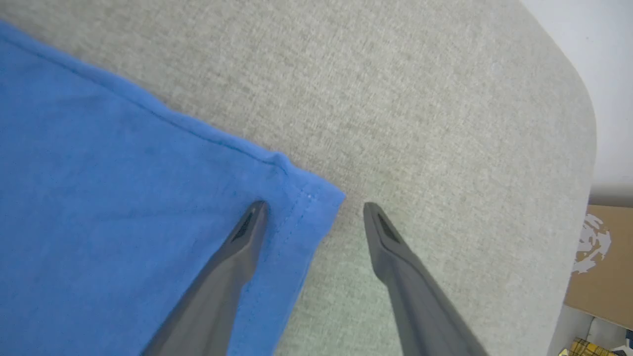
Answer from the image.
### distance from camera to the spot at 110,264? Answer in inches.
3.0 inches.

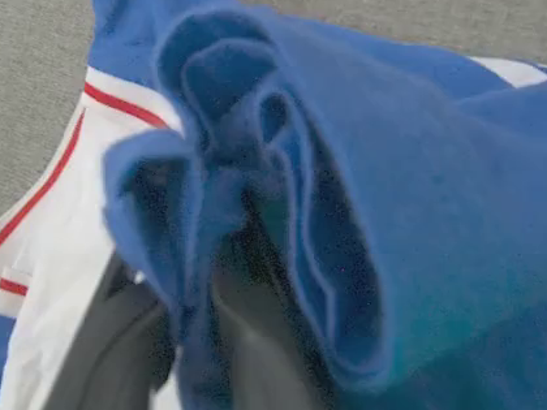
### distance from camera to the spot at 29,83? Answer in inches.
11.4 inches.

